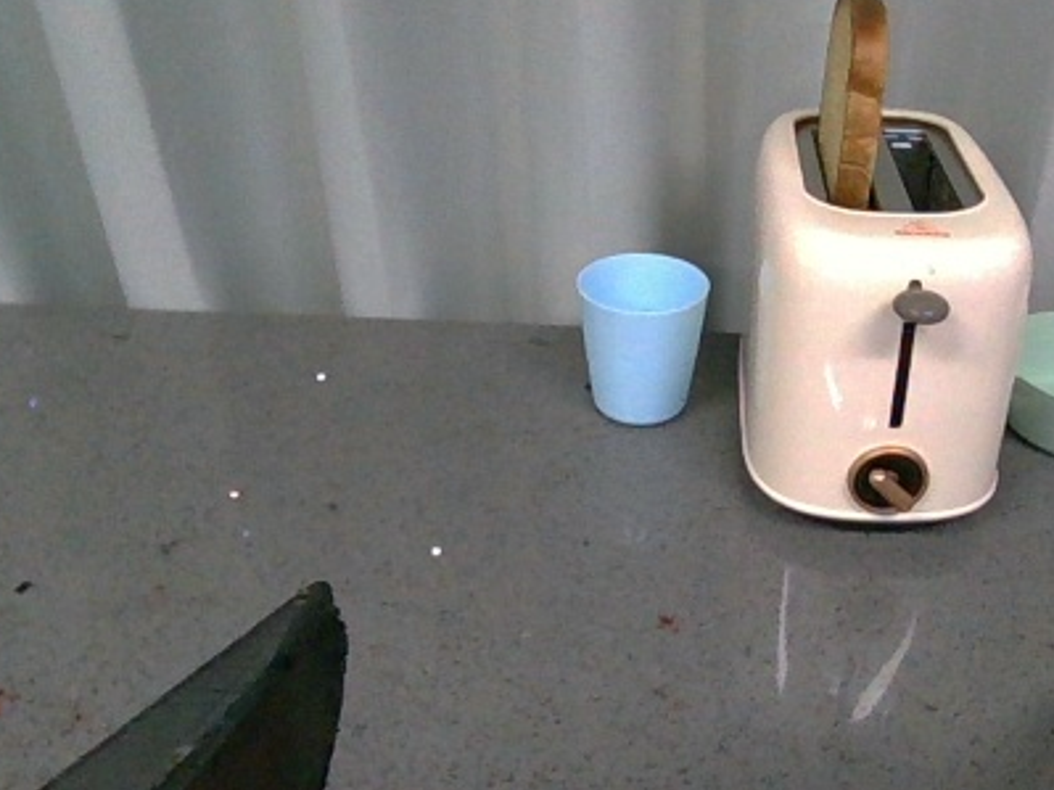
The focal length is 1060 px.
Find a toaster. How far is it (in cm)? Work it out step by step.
Position in the image: (886, 307)
Endpoints: (753, 304), (1023, 329)
Size in the image = √((1023 - 753)² + (329 - 304)²) = 271 px
Physical size ≈ 13.1 cm
Depth = focal length × physical size / size in the image = 1060 × 13.1 / 271 = 51.2 cm
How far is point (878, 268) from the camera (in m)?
0.482
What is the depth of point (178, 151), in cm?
68.9
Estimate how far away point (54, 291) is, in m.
0.766
